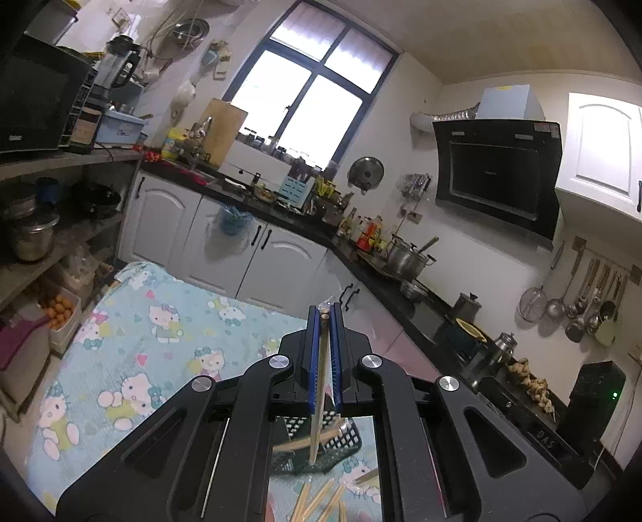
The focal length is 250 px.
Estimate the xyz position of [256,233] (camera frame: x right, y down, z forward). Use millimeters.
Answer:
(-363, -128, 1371)

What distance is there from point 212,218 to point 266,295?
0.591 metres

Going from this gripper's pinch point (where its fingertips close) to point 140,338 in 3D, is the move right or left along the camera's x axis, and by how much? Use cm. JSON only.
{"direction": "left", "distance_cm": 36.1}

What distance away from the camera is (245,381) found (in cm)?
6.5

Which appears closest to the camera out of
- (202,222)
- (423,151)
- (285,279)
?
(202,222)

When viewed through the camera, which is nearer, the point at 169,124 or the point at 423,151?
the point at 169,124

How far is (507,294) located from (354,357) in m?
1.267

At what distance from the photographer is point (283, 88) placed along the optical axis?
1.676m

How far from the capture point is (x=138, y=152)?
0.943 metres

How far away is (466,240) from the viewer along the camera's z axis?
1295mm

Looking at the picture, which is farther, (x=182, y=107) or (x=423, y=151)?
(x=423, y=151)

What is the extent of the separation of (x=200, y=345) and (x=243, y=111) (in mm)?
1686

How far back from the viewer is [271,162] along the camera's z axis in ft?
5.808

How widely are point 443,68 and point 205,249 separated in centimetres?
254.1

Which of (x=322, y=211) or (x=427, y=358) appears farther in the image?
(x=322, y=211)

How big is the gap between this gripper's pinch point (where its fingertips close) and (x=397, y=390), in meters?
0.072

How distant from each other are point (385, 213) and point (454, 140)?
948 mm

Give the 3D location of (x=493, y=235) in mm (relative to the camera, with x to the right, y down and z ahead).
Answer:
(960, -114, 1126)

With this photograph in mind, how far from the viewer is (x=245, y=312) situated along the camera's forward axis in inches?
26.79

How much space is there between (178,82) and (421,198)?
192.3 centimetres

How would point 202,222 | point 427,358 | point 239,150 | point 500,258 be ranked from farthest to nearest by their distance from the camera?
point 239,150, point 202,222, point 500,258, point 427,358

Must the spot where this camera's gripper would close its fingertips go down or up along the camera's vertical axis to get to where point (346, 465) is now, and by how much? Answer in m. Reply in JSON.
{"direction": "down", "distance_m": 0.360}

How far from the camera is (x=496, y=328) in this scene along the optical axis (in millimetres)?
946

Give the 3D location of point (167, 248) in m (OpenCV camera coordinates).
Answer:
(-0.891, -0.044, 1.240)

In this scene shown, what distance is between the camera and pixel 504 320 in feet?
3.023

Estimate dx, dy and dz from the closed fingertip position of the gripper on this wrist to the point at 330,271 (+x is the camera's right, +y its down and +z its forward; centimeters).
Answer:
(5.9, 5.5, 129.6)

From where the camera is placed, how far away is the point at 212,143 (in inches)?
60.23
